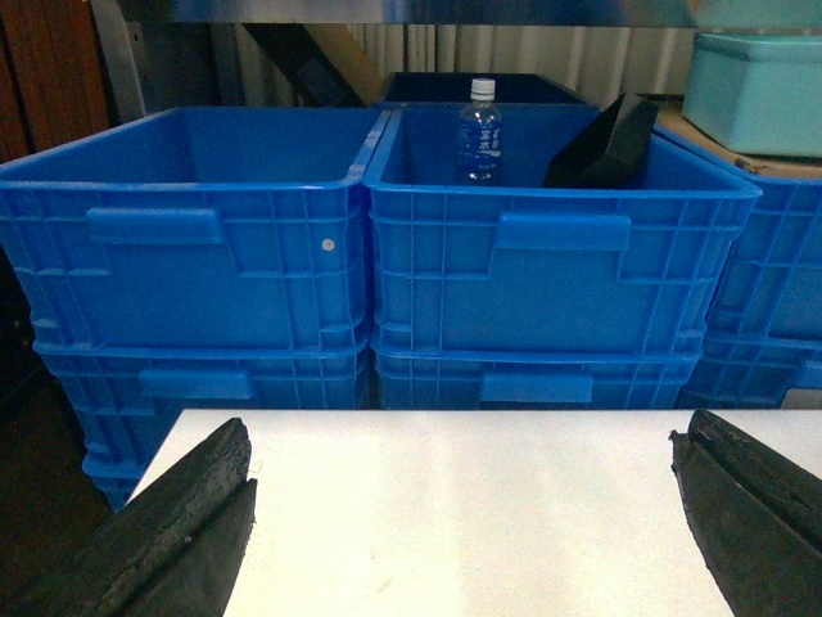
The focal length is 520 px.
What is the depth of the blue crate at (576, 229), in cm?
42.3
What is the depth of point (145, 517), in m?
0.07
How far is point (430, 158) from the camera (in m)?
0.78
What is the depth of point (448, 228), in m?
0.42
